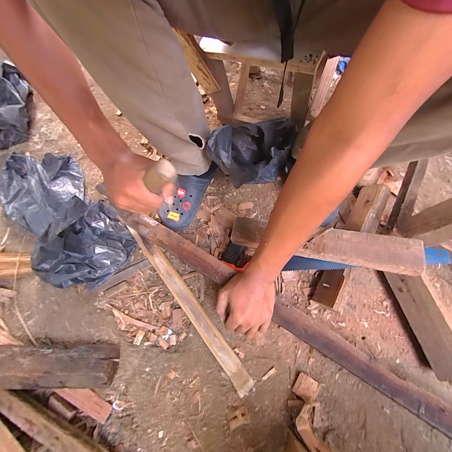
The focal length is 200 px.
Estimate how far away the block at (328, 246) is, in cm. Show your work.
Opposite edges: (231, 232), (425, 259)
Real size ≈ 40.9 cm
Size in the image = √((425 - 231)² + (259 - 232)²) = 196 px
Depth = focal length × real size / size in the image = 200 × 40.9 / 196 = 41.7 cm
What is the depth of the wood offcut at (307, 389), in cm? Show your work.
Opposite edges: (295, 381), (317, 395)
Real size ≈ 5.1 cm
Size in the image = √((317 - 295)² + (395 - 381)²) = 26 px
Depth = focal length × real size / size in the image = 200 × 5.1 / 26 = 39.2 cm
